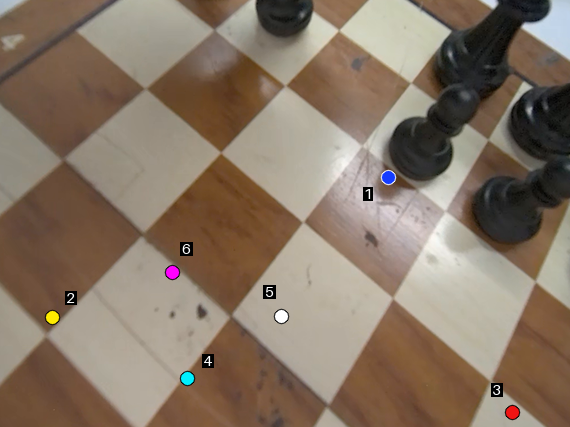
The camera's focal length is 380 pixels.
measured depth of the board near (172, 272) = 8.2 centimeters.
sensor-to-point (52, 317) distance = 7.8 centimeters.
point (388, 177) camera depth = 9.5 centimeters.
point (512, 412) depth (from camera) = 8.1 centimeters.
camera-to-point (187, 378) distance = 7.7 centimeters.
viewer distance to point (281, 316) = 8.2 centimeters.
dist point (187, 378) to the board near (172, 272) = 2.0 centimeters.
